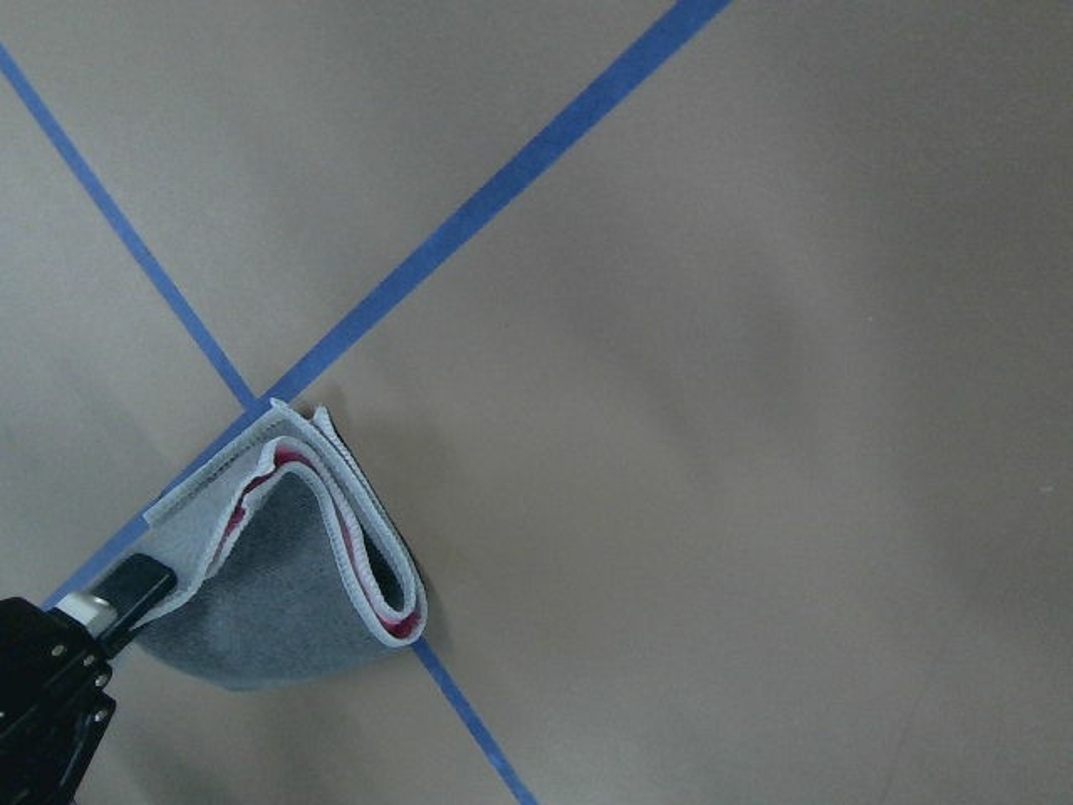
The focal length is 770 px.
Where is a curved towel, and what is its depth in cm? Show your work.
Location: (299, 586)
Edges: (200, 468), (318, 675)
Apparent span = √((318 - 200)² + (675 - 468)²) = 238 px
True span ≈ 11.0 cm
Distance from the camera = focal length × true span / apparent span = 770 × 11.0 / 238 = 35.6 cm
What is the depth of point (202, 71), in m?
0.294
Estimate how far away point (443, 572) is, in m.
0.322
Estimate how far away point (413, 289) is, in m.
0.285
